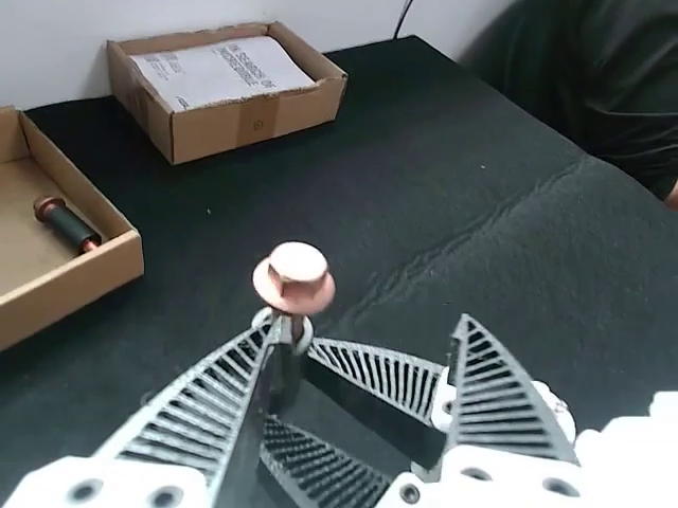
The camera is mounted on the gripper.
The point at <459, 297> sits 36 cm from the camera.
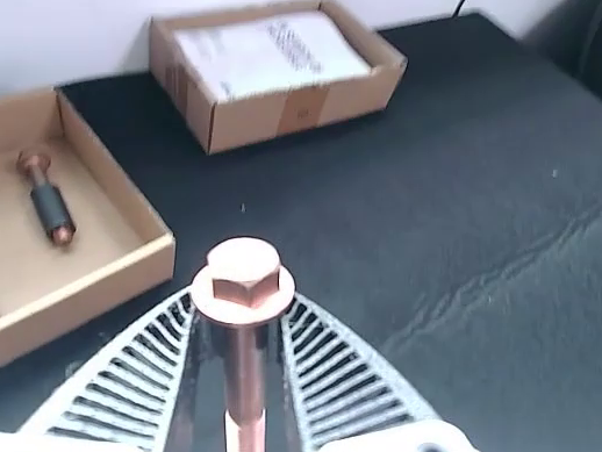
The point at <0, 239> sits 29 cm from the camera.
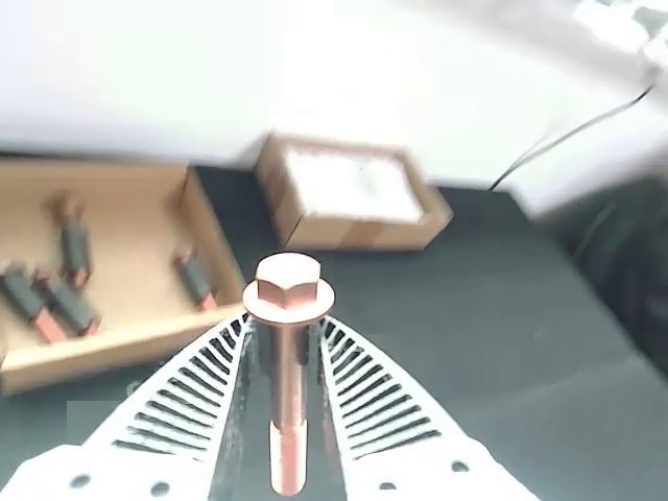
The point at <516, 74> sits 53 cm from the camera.
